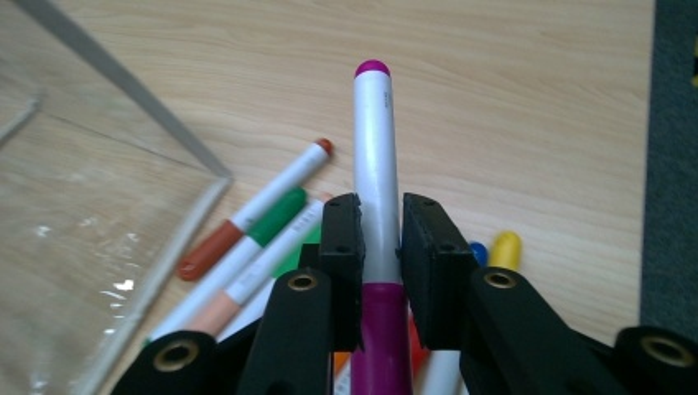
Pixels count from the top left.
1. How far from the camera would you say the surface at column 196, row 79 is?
About 331 mm.
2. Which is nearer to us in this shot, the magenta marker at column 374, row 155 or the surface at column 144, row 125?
The magenta marker at column 374, row 155.
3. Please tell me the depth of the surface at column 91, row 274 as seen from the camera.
About 246 mm.
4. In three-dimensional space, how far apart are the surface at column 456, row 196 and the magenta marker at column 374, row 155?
About 119 mm.
